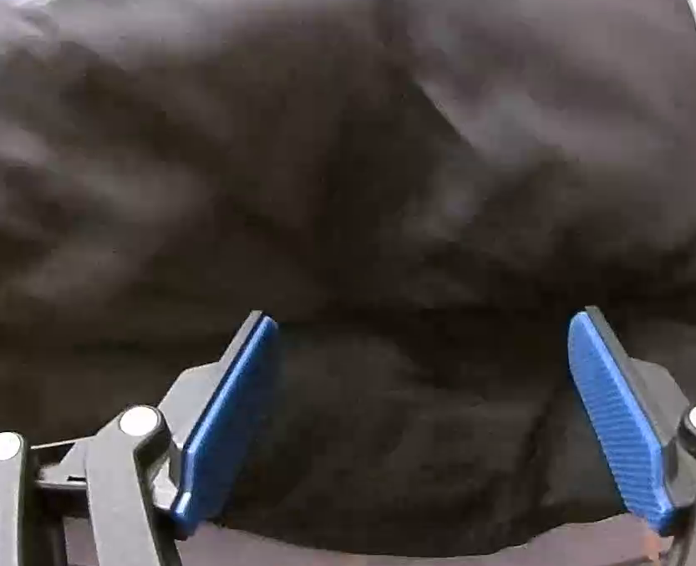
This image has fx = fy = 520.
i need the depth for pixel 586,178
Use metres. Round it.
Somewhere near 0.13 m.
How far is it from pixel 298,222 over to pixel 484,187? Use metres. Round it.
Roughly 0.06 m in a straight line.
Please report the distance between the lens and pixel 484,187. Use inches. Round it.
Pixel 484,187 sits about 6 in away.
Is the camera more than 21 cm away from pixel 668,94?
No
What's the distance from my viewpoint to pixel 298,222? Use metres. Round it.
Somewhere near 0.16 m.
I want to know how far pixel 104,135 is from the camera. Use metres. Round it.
Its depth is about 0.15 m.
